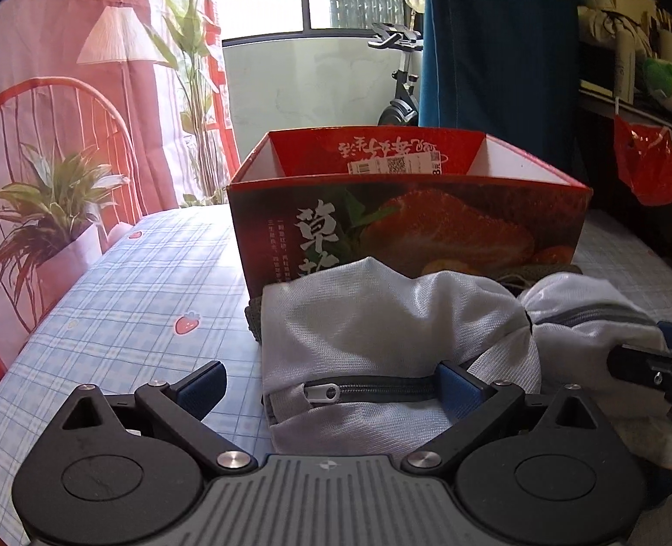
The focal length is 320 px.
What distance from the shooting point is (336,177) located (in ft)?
0.682

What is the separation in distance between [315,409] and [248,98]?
1.986 meters

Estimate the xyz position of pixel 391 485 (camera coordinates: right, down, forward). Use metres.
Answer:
(0.011, 0.040, 0.051)

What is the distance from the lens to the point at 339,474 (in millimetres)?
54

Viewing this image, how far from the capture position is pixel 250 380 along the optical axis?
230 millimetres

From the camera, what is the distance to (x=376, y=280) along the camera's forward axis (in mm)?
151

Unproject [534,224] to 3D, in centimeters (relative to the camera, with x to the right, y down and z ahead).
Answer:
(16.4, -4.2, 23.1)

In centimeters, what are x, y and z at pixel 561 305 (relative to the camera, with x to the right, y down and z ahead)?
(12.3, 1.6, 14.5)

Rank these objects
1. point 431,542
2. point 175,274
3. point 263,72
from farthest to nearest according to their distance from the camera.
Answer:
point 263,72
point 175,274
point 431,542

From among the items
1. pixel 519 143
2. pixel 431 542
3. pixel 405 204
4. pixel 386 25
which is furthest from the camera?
pixel 386 25

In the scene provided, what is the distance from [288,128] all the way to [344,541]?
6.822ft

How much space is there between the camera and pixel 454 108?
46.3 centimetres

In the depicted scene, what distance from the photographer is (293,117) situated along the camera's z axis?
1.839 m

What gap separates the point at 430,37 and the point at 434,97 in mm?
115

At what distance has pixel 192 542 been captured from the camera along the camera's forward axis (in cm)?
3.3

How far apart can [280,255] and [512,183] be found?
0.183 m

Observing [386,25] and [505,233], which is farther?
[386,25]

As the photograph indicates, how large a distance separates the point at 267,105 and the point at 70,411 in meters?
2.022

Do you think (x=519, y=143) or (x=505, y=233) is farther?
(x=519, y=143)

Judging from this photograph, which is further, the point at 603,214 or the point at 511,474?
the point at 603,214

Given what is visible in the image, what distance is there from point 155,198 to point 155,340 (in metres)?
0.441

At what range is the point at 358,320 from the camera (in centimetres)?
14.4

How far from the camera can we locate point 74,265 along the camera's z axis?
0.365m
